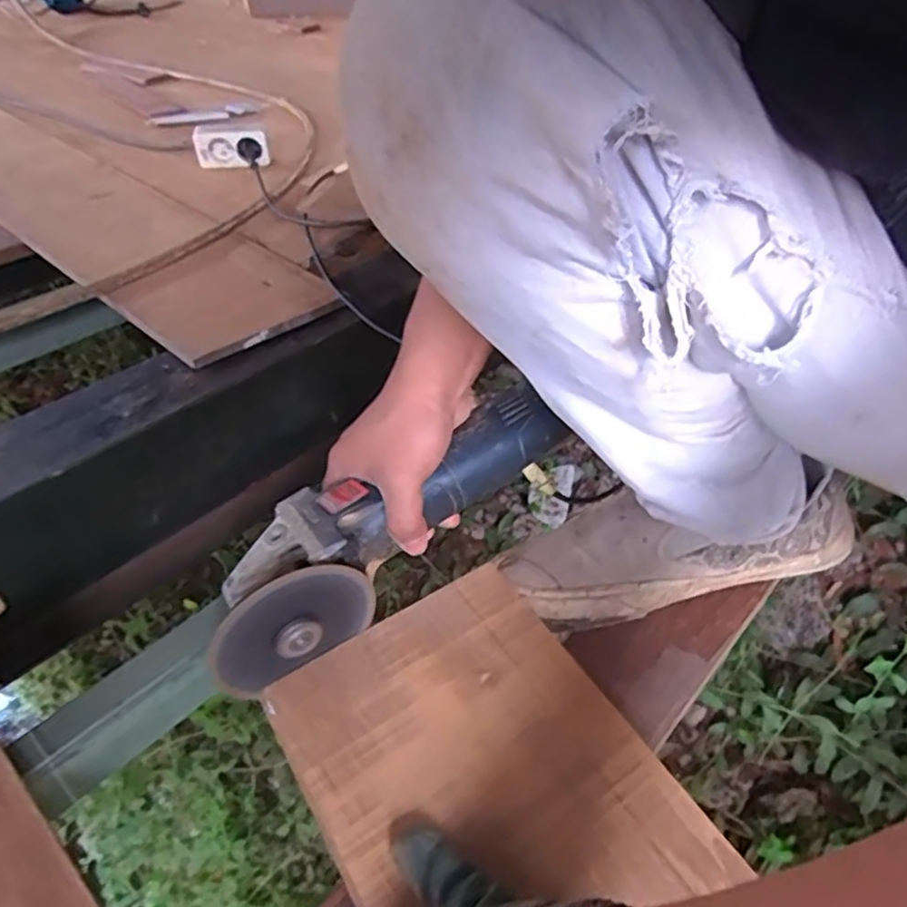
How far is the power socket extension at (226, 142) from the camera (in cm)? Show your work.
Opposite edges: (193, 148), (269, 148)
True size ~ 11.6 cm
Apparent size = 269 - 193 = 76 px
Focal length ~ 690 px
Distance = focal length * true size / apparent size = 690 * 11.6 / 76 = 105.3 cm
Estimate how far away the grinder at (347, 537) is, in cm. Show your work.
Opposite edges: (214, 674), (525, 381)
True size ~ 28.7 cm
Apparent size = sqrt((525 - 214)**2 + (674 - 381)**2) = 427 px
Distance = focal length * true size / apparent size = 690 * 28.7 / 427 = 46.4 cm
